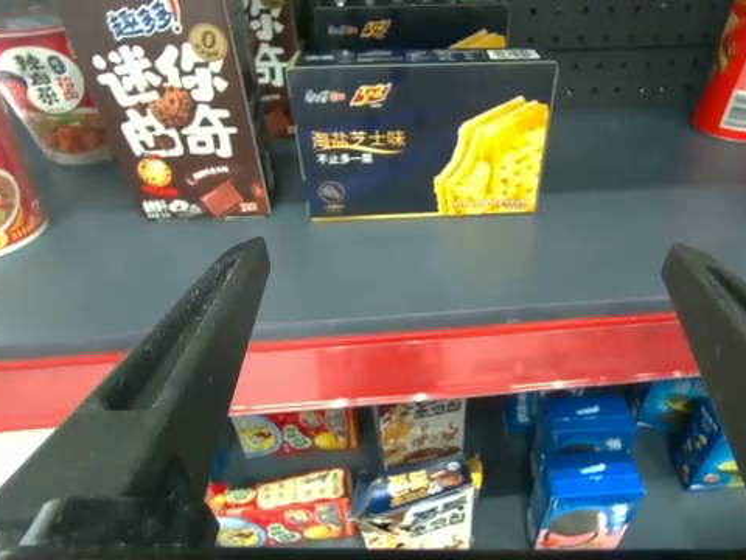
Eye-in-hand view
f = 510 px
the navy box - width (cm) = 10
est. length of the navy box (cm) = 15
